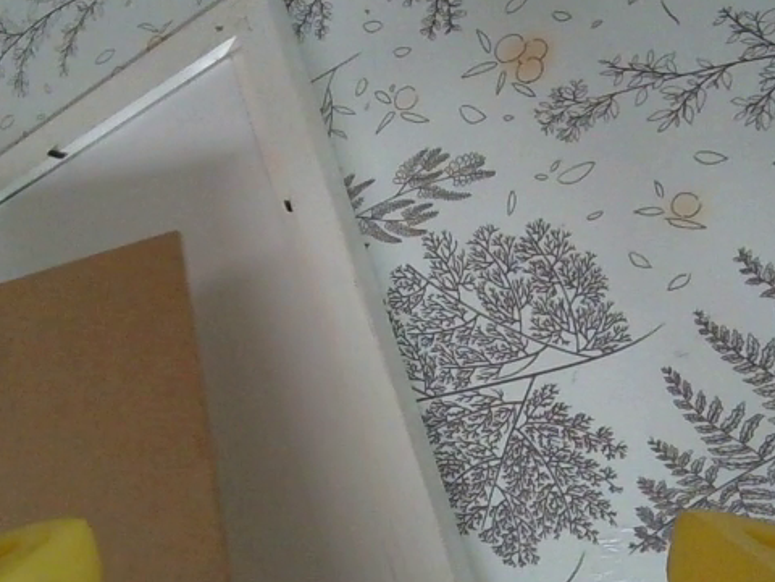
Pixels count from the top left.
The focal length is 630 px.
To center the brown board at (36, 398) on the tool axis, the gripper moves 11.5 centimeters left and 4.6 centimeters down.
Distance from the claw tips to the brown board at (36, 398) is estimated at 16.6 centimeters.
